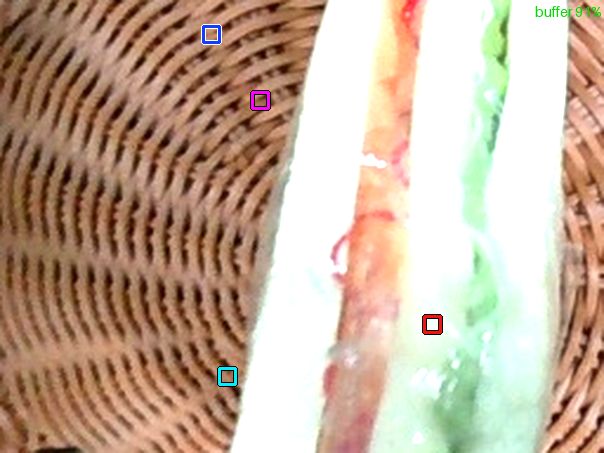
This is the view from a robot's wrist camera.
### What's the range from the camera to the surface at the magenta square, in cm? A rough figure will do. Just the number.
24

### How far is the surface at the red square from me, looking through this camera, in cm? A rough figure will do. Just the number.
14

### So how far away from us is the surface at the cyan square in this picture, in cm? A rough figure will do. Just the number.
25

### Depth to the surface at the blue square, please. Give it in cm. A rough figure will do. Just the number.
23

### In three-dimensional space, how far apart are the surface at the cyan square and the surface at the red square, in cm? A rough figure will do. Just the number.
12

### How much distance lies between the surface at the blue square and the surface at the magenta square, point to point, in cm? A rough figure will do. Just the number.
2

